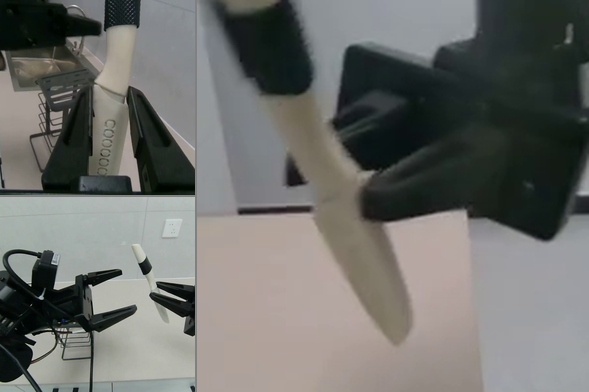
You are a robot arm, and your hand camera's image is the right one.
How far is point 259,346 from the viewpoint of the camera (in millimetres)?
692

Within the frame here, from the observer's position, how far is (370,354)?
2.212ft

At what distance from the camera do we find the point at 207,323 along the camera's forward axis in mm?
737

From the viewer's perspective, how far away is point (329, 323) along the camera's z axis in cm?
73.3
